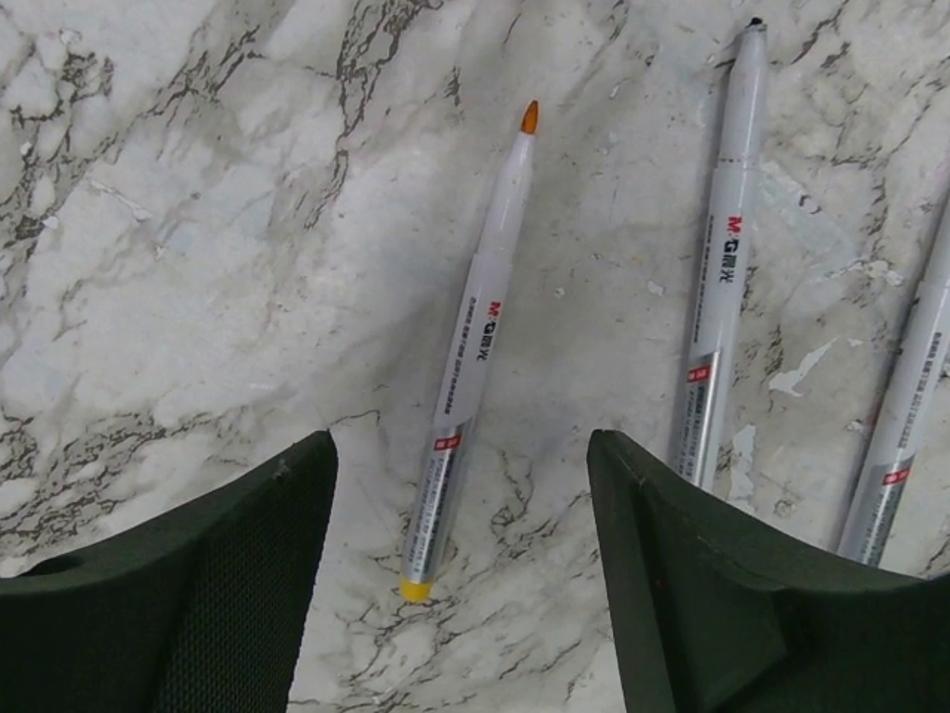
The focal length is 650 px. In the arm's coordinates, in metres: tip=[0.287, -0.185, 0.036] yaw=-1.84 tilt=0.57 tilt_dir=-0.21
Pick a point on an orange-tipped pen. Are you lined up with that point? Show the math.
Orange-tipped pen: pixel (533, 107)
Going straight down, the gripper lands at: (467, 420)
Error right in the image ≈ 0.016 m
Error up in the image ≈ 0.074 m
Image right, in the arm's axes = (cos(yaw), sin(yaw)) = (cos(-1.84), sin(-1.84)) = (-0.266, -0.964)
Image up, in the arm's axes = (-sin(yaw), cos(yaw)) = (0.964, -0.266)
Move = error right * image right + error up * image up = 0.016 * (-0.266, -0.964) + 0.074 * (0.964, -0.266) = (0.067, -0.035) m
Goal = tip + move = (0.287, -0.185) + (0.067, -0.035) = (0.354, -0.220) m
Distance to move = sqrt(0.067^2 + (-0.035)^2) = 0.076 m
Lined up (within 0.02 m)? 0.076 >= 0.02, so no
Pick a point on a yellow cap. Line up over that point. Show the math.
Yellow cap: pixel (416, 590)
Going straight down, the gripper lands at: (467, 420)
Error right in the image ≈ -0.015 m
Error up in the image ≈ -0.052 m
Image right, in the arm's axes = (cos(yaw), sin(yaw)) = (cos(-1.84), sin(-1.84)) = (-0.266, -0.964)
Image up, in the arm's axes = (-sin(yaw), cos(yaw)) = (0.964, -0.266)
Move = error right * image right + error up * image up = -0.015 * (-0.266, -0.964) + (-0.052) * (0.964, -0.266) = (-0.046, 0.028) m
Goal = tip + move = (0.287, -0.185) + (-0.046, 0.028) = (0.241, -0.157) m
Distance to move = sqrt((-0.046)^2 + 0.028^2) = 0.054 m
Lined up before moving (within 0.02 m)? 0.054 >= 0.02, so no
